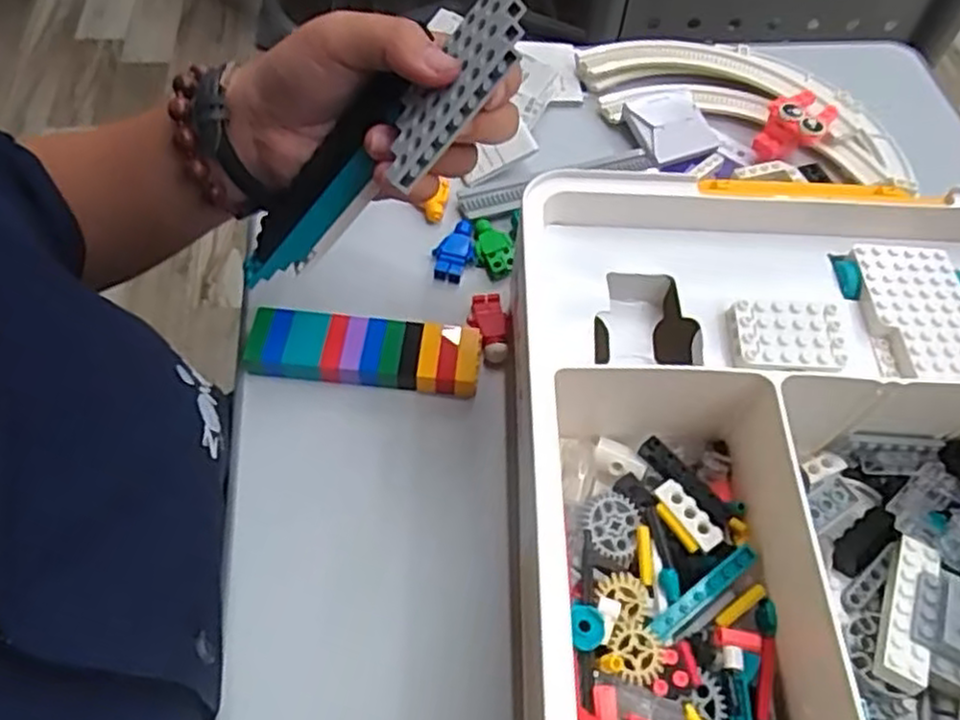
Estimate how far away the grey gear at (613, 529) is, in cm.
30.6
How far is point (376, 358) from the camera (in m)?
0.37
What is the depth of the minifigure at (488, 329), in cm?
39.2
